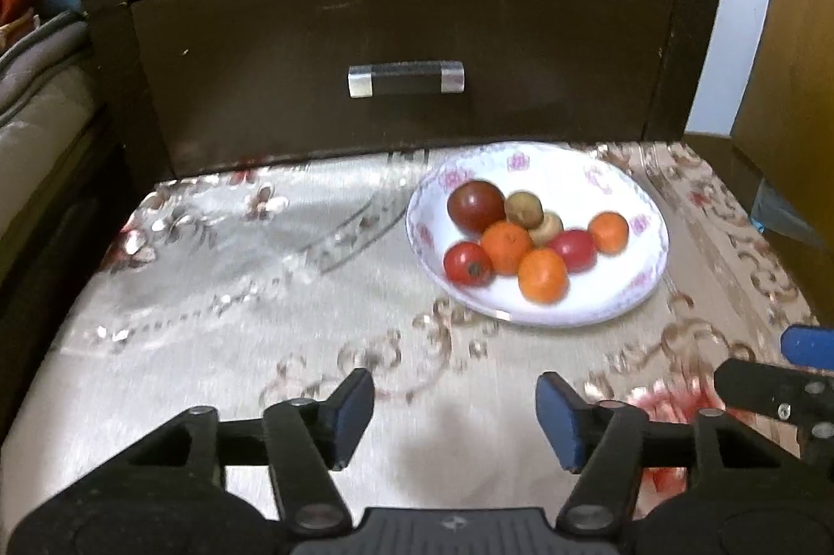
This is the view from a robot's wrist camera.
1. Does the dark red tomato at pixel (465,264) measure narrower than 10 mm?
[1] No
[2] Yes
[1]
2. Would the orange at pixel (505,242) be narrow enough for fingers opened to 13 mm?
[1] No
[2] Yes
[1]
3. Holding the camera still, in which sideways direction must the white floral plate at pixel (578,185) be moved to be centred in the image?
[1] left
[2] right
[1]
